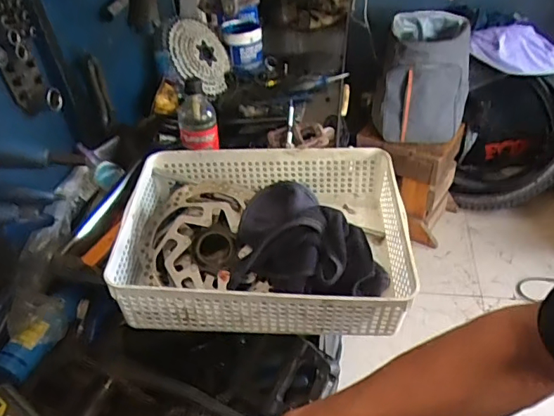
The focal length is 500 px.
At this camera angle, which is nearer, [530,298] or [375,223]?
[375,223]

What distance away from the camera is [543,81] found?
1.659m

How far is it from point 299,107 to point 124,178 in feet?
1.374

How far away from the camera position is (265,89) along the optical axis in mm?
1139

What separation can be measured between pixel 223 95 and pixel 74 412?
2.469ft

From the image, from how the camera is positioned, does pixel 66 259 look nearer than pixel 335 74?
Yes

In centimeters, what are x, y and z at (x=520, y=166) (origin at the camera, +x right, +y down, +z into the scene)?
(97.6, -16.5, 200.4)

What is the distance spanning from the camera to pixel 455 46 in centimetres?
154.2

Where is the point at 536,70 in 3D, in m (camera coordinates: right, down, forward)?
(0.864, -0.458, 1.667)

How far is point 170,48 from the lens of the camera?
3.461ft

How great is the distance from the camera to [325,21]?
141.7 centimetres

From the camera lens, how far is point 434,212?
1866mm

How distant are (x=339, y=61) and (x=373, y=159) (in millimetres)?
627

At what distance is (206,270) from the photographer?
581 mm

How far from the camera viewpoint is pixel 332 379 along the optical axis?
0.570 meters

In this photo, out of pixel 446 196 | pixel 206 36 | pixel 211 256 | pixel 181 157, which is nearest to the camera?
pixel 211 256

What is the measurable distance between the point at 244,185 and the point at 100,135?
1.032 ft

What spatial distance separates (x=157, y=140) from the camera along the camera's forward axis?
2.854 feet

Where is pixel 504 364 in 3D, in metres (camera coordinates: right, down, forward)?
(0.183, 0.126, 0.403)

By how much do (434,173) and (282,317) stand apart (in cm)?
129.1

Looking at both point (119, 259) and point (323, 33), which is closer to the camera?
point (119, 259)

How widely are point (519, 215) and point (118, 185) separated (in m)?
1.587

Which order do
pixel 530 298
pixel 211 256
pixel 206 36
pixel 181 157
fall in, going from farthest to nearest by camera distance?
pixel 530 298 → pixel 206 36 → pixel 181 157 → pixel 211 256
